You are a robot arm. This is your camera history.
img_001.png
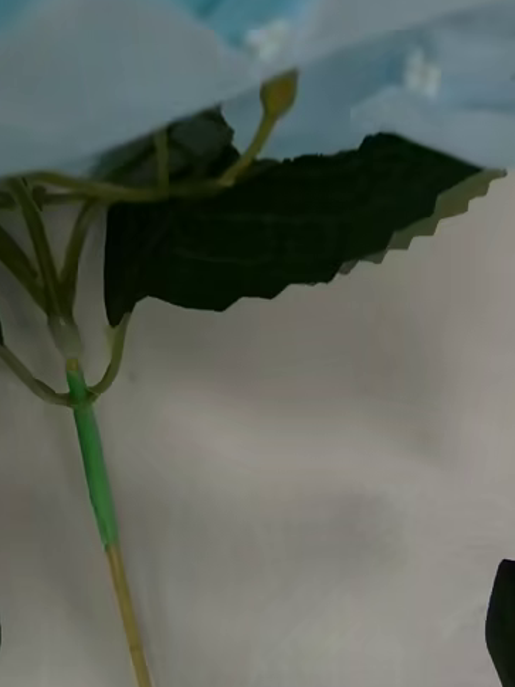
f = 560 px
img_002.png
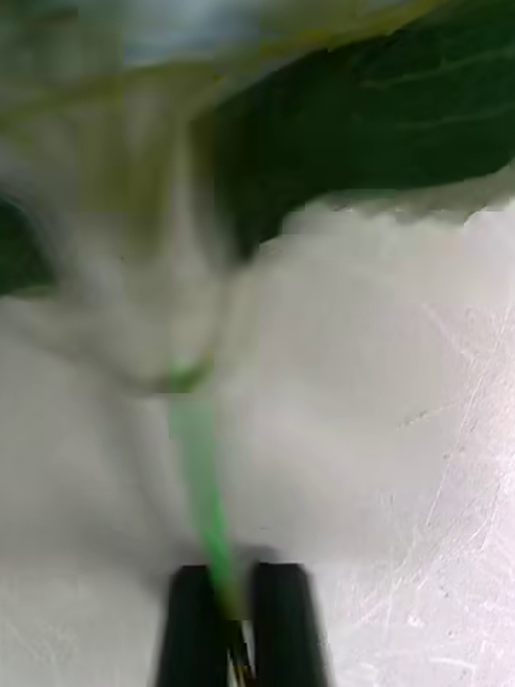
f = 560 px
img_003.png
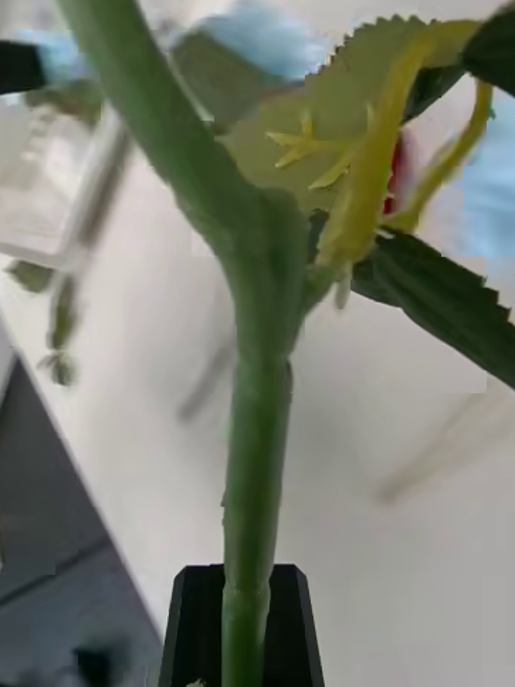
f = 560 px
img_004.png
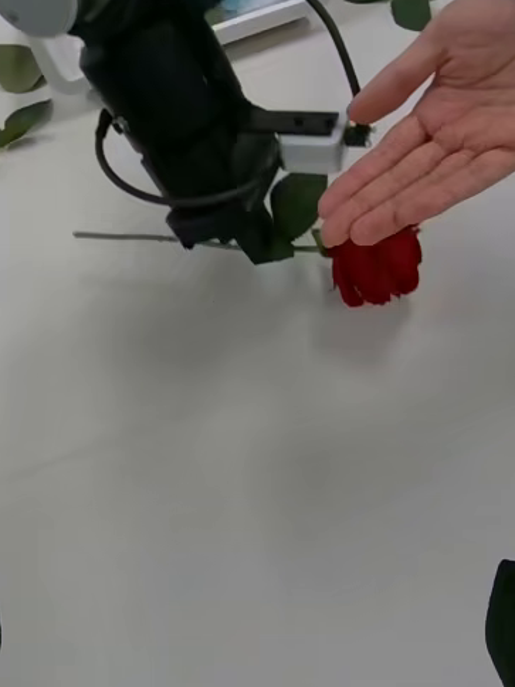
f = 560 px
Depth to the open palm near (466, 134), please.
307 mm
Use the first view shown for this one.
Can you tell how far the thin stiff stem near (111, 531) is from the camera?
140 mm
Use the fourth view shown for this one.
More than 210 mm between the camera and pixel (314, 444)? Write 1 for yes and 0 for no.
1
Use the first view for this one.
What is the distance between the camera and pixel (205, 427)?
132 mm
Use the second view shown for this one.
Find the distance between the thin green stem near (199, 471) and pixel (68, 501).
24 mm
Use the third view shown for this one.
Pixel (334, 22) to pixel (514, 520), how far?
383 mm
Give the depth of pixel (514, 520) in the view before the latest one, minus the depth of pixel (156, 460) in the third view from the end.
202 mm
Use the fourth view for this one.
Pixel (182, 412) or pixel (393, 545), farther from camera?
pixel (182, 412)
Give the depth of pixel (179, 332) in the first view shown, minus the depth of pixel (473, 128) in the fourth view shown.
-177 mm
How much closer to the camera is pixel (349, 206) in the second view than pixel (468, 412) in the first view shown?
40 mm
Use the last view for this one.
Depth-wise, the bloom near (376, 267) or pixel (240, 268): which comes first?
the bloom near (376, 267)
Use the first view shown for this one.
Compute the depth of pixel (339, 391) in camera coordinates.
129 mm
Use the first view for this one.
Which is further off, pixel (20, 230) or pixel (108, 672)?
pixel (108, 672)
